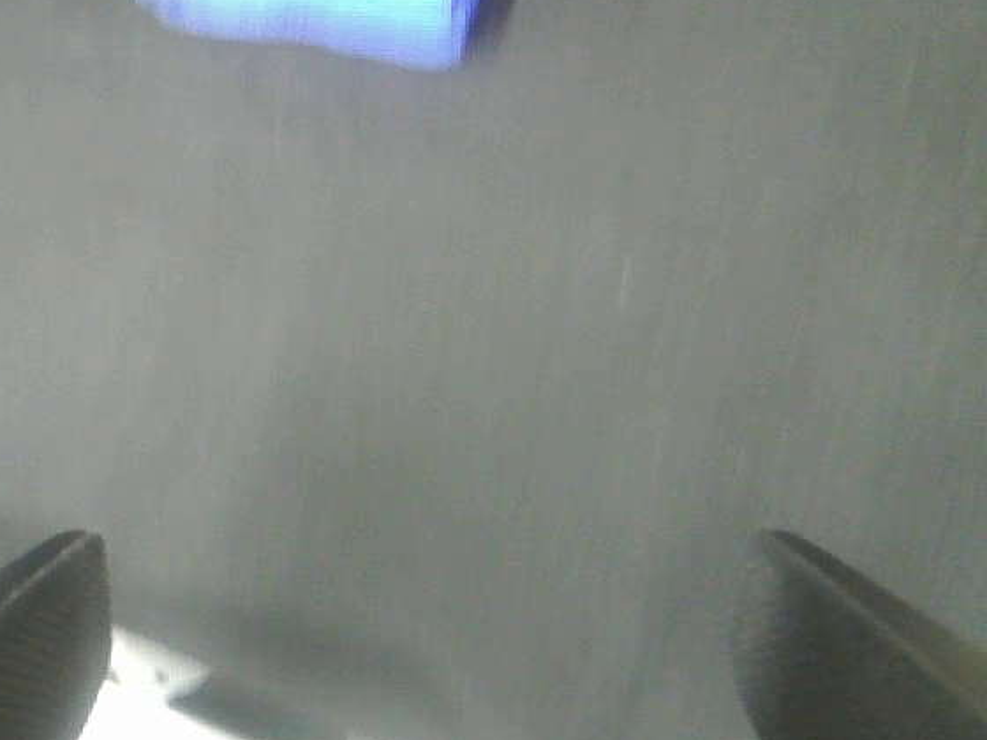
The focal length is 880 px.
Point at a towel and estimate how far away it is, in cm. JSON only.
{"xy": [309, 11], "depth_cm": 44.0}
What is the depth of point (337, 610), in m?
0.41
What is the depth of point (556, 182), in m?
0.42
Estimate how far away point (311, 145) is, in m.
0.45
